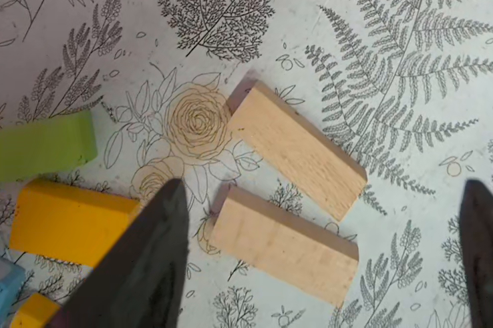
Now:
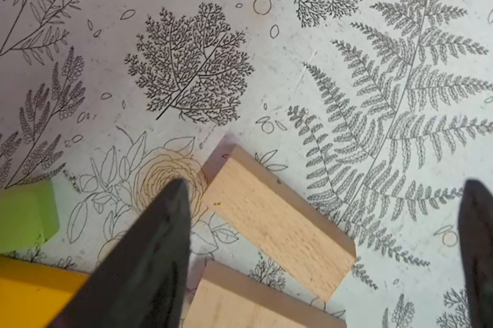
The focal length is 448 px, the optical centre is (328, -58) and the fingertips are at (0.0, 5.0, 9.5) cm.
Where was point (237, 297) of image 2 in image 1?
[259, 215]
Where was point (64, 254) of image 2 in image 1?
[101, 178]
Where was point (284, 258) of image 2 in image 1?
[302, 179]
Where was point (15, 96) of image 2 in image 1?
[59, 34]
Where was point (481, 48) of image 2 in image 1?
out of view
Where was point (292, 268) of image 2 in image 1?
[309, 189]
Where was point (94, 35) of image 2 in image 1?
out of view
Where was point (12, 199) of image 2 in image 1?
[55, 128]
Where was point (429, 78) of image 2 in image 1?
[435, 20]
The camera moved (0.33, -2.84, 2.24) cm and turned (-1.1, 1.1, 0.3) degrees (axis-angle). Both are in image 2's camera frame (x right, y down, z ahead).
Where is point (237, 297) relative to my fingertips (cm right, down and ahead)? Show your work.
In image 1: (259, 215)
Lens distortion: small
Corrected for the turn = (259, 215) rotated by (1.1, -1.1, -0.3) degrees = (252, 205)
Disparity in y = 205 - 297 = -92 px
Pixels from centre = 205 - (-58) = 263 px
Depth = (focal length * move down - pixels from centre * move ahead) / disparity = (448 * (-2.84) - 263 * 2.24) / (-92) = (-1272.32 - 589.12) / (-92) = -1861.44 / (-92) = 20.2 cm
Right of the camera ~ -4.0 cm
Down from the camera ~ 15.0 cm
Offset = (right, down, depth) - fingertips = (-4.0, 15.0, 20.2) - (0.0, 5.0, 9.5) = (-4.0, 10.0, 10.7) cm
Between the fingers? no
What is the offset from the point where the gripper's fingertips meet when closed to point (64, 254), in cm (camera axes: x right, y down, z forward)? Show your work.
In image 1: (101, 178)
Lens distortion: small
Corrected for the turn = (101, 178) rotated by (1.1, -1.1, -0.3) degrees = (94, 171)
Disparity in y = 171 - 254 = -83 px
Pixels from centre = 171 - (-58) = 229 px
Depth = (focal length * move down - pixels from centre * move ahead) / disparity = (448 * (-2.84) - 229 * 2.24) / (-83) = (-1272.32 - 512.96) / (-83) = -1785.28 / (-83) = 21.5 cm
Right of the camera ~ -12.7 cm
Down from the camera ~ 14.0 cm
Offset = (right, down, depth) - fingertips = (-12.7, 14.0, 21.5) - (0.0, 5.0, 9.5) = (-12.7, 9.0, 12.0) cm
Between the fingers? no
